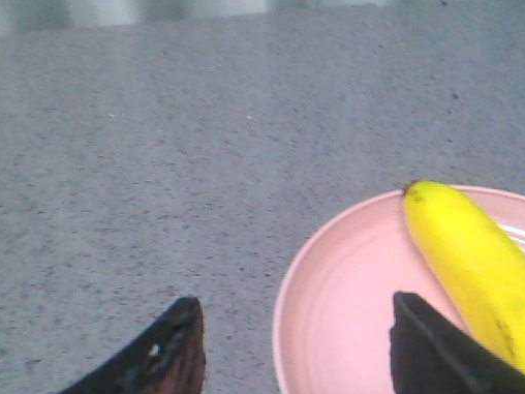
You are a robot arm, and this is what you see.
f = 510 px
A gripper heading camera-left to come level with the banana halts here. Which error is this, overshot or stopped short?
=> overshot
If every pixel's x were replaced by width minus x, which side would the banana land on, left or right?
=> left
